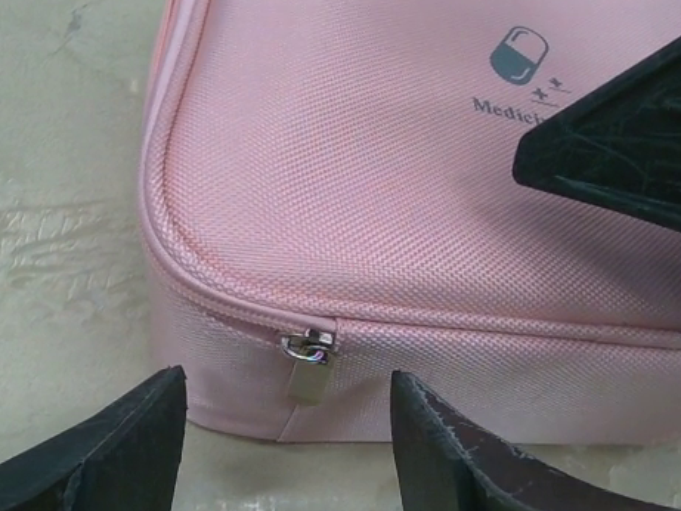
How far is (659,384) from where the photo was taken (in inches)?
6.79

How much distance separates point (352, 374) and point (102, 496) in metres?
0.078

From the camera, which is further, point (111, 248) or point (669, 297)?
point (111, 248)

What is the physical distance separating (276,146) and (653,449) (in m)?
0.208

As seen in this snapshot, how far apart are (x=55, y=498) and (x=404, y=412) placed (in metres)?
0.073

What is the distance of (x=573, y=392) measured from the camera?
0.174 m

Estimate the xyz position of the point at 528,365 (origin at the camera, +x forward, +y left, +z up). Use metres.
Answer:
(0.156, -0.051, -0.030)

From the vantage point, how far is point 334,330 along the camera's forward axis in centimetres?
13.6

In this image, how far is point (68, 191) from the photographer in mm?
247

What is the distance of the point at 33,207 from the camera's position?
239 mm

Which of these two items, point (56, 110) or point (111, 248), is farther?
point (56, 110)

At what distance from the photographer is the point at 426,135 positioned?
175 millimetres

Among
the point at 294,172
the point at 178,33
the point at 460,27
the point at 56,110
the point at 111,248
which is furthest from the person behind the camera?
the point at 56,110

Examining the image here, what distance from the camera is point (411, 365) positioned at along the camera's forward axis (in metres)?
0.152

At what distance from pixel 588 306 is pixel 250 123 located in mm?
103

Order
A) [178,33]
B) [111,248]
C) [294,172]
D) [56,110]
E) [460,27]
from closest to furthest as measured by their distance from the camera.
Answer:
[294,172], [178,33], [460,27], [111,248], [56,110]

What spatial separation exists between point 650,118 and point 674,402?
105mm

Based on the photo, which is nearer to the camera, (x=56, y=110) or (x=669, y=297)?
(x=669, y=297)

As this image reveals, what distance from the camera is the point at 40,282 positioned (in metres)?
0.220

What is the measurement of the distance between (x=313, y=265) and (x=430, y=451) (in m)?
0.054

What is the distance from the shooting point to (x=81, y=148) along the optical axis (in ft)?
0.861

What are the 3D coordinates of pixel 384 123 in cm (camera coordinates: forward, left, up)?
(17.3, -1.3, 3.9)

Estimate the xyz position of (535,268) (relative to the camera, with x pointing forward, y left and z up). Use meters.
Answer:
(0.154, -0.051, -0.003)
